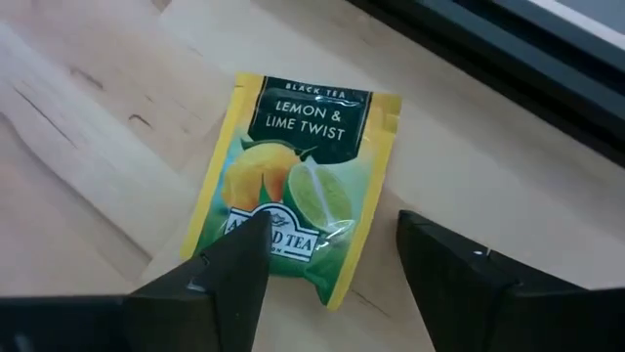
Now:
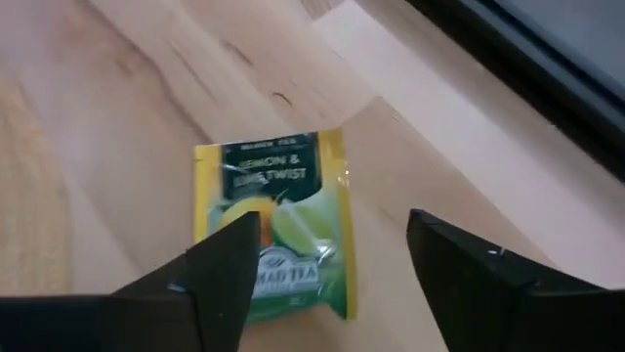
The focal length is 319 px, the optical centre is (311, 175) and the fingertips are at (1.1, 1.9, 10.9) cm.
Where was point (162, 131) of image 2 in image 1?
[24, 189]
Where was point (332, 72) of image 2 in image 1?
[188, 74]
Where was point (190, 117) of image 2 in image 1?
[48, 167]
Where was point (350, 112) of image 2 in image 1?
[213, 118]
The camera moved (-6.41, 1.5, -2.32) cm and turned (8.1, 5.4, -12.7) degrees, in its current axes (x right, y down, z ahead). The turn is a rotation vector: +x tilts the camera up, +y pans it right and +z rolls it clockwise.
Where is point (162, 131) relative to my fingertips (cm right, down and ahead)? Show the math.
Same point in image 1: (24, 189)
Lens distortion: small
Without the rotation = (24, 189) rotated by (-8.1, -5.4, 12.7) degrees = (-37, 164)
Disparity in x = -37 − 162 = -199 px
Pixels from centre = -37 − 311 = -348 px
Depth = (focal length × move right − pixels from centre × move ahead) ÷ disparity = (319 × (-6.41) − (-348) × (-2.32)) ÷ (-199) = (-2044.79 − 807.36) ÷ (-199) = -2852.15 ÷ (-199) = 14.3 cm
Right of the camera = (x − centre x) × depth ÷ focal length = (162 − 311) × 14.3 ÷ 319 = -6.7 cm
Down from the camera = (y − centre y) × depth ÷ focal length = (131 − 175) × 14.3 ÷ 319 = -2.0 cm
From the fingertips = (right, down, depth) − fingertips = (-6.7, -2.0, 14.3) − (1.1, 1.9, 10.9) = (-7.8, -3.9, 3.4) cm
Would closing now pinch that exact spot? no
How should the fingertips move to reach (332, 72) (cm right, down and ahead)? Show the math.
Same point in image 1: (188, 74)
Lens distortion: small
Without the rotation = (188, 74) rotated by (-8.1, -5.4, 12.7) degrees = (179, 91)
Disparity in x = 179 − 332 = -153 px
Pixels from centre = 179 − 311 = -132 px
Depth = (focal length × move right − pixels from centre × move ahead) ÷ disparity = (319 × (-6.41) − (-132) × (-2.32)) ÷ (-153) = (-2044.79 − 306.24) ÷ (-153) = -2351.03 ÷ (-153) = 15.4 cm
Right of the camera = (x − centre x) × depth ÷ focal length = (332 − 311) × 15.4 ÷ 319 = 1.0 cm
Down from the camera = (y − centre y) × depth ÷ focal length = (72 − 175) × 15.4 ÷ 319 = -5.0 cm
From the fingertips = (right, down, depth) − fingertips = (1.0, -5.0, 15.4) − (1.1, 1.9, 10.9) = (-0.1, -6.9, 4.5) cm
Would closing now pinch that exact spot? no
